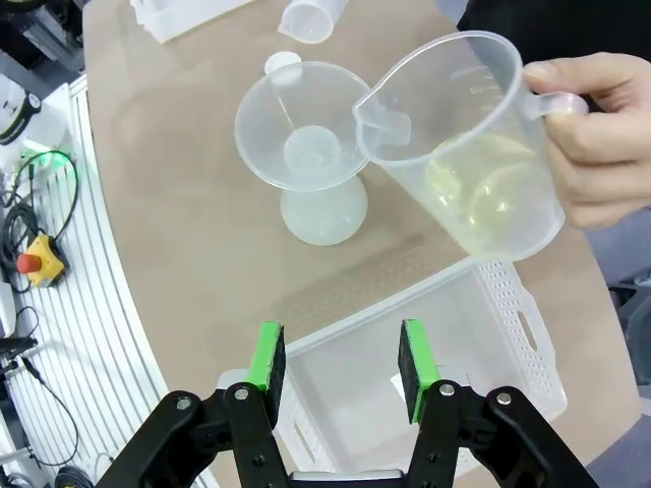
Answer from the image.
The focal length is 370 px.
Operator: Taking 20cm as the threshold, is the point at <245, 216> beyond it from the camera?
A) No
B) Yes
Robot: B
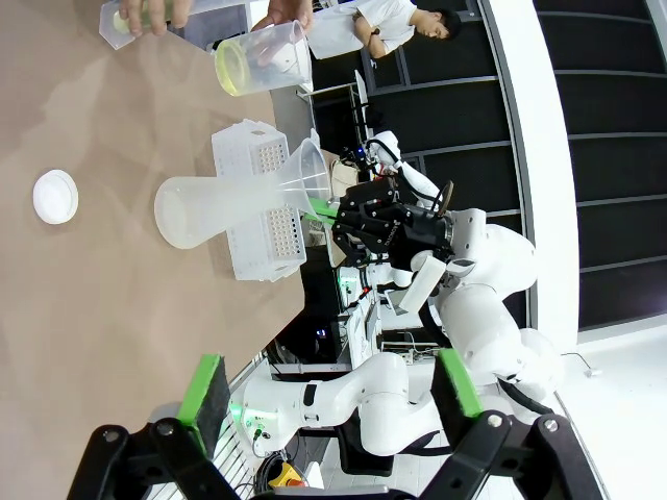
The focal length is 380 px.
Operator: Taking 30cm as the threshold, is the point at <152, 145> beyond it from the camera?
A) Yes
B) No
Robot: A
